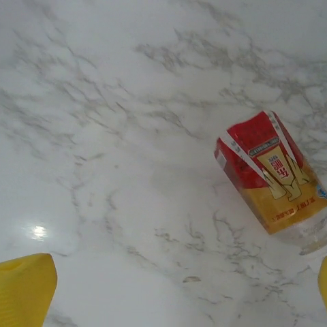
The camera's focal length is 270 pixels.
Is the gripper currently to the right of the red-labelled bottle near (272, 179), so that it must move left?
No.

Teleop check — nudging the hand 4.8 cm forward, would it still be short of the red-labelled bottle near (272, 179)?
Yes.

